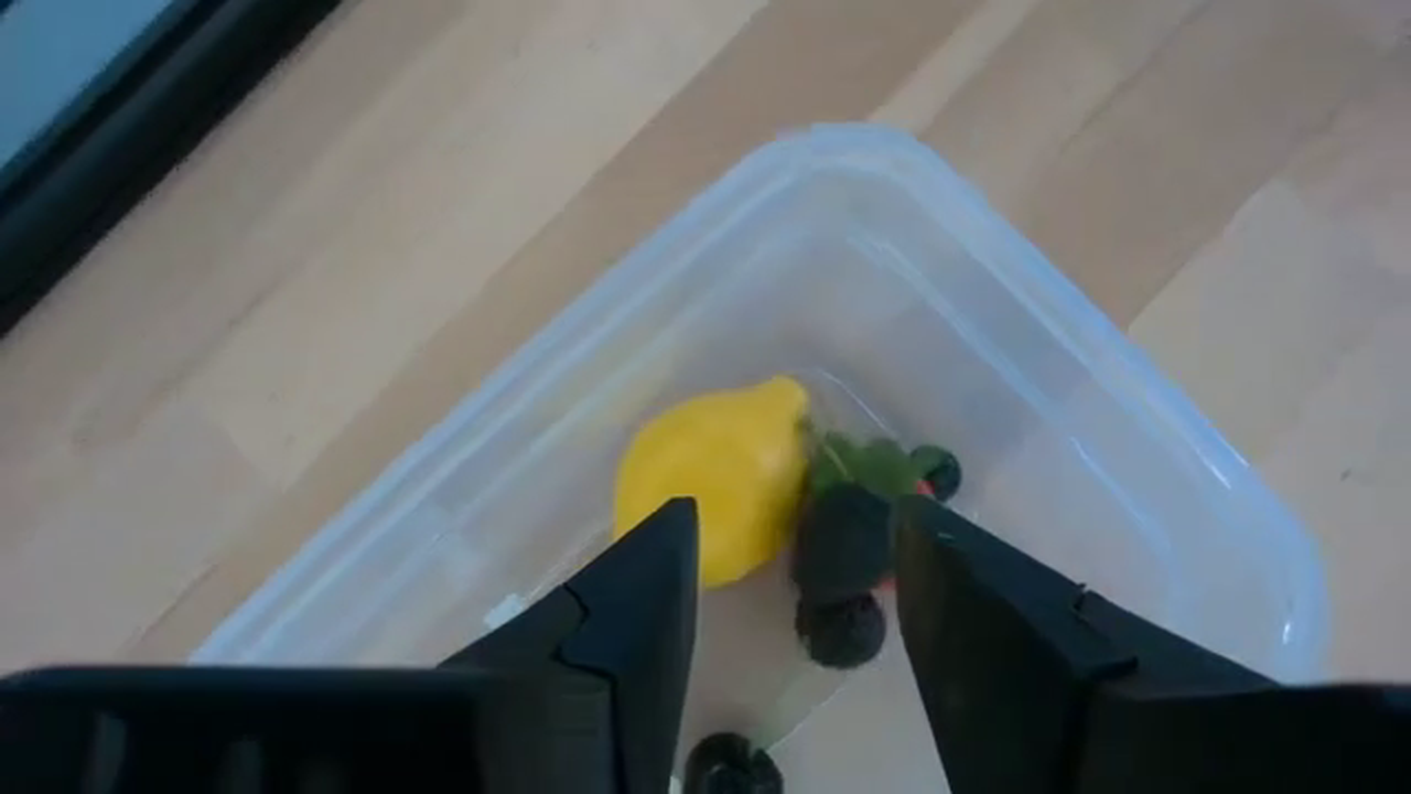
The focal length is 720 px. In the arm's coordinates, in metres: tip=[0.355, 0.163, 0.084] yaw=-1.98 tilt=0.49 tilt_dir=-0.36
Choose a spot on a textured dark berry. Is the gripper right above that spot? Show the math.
Textured dark berry: at (841, 629)
Spot straight below the gripper: (765, 521)
Error right in the image ≈ 0.017 m
Error up in the image ≈ -0.024 m
Image right, in the arm's axes = (cos(yaw), sin(yaw)) = (cos(-1.98), sin(-1.98)) = (-0.398, -0.917)
Image up, in the arm's axes = (-sin(yaw), cos(yaw)) = (0.917, -0.398)
Move = error right × image right + error up × image up = 0.017 × (-0.398, -0.917) + (-0.024) × (0.917, -0.398) = (-0.029, -0.006) m
Target = tip + move = (0.355, 0.163) + (-0.029, -0.006) = (0.326, 0.157) m
Distance to move = √((-0.029)² + (-0.006)²) = 0.030 m
Lined up (within 0.02 m)? 0.030 ≥ 0.02, so no
